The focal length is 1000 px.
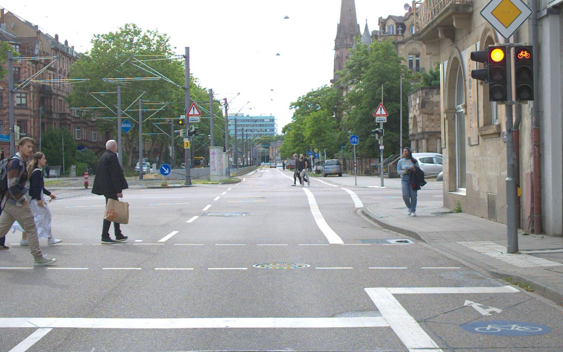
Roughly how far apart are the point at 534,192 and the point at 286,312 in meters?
9.56

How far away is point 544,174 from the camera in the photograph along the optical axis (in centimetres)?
1751

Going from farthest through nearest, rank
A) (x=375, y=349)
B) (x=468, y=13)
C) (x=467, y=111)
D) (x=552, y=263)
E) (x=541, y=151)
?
(x=467, y=111) > (x=468, y=13) > (x=541, y=151) > (x=552, y=263) > (x=375, y=349)

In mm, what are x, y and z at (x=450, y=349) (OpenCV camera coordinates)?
(1315, 1357, 7747)

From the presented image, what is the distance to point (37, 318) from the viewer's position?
9152 mm

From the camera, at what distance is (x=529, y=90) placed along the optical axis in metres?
14.7

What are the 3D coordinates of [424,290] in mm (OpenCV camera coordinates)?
(1601, 1290, 11087)

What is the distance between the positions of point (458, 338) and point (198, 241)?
10.3 m

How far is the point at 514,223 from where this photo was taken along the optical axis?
19533mm

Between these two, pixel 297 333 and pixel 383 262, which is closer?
pixel 297 333

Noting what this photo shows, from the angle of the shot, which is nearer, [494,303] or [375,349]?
[375,349]

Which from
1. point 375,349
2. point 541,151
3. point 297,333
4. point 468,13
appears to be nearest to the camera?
point 375,349

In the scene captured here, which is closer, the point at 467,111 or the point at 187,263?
the point at 187,263

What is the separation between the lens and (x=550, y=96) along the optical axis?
17.6m

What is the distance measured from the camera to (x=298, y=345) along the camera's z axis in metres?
7.98

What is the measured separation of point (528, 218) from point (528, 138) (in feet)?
4.81

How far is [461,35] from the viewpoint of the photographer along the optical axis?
2459 centimetres

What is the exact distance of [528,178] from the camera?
1836cm

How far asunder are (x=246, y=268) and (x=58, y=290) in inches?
116

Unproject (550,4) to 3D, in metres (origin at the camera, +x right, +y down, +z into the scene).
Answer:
(4.75, -2.93, 17.65)

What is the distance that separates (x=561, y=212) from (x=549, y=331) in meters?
9.03

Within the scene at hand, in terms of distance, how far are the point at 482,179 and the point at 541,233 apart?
5.12 m

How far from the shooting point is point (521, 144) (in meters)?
18.9
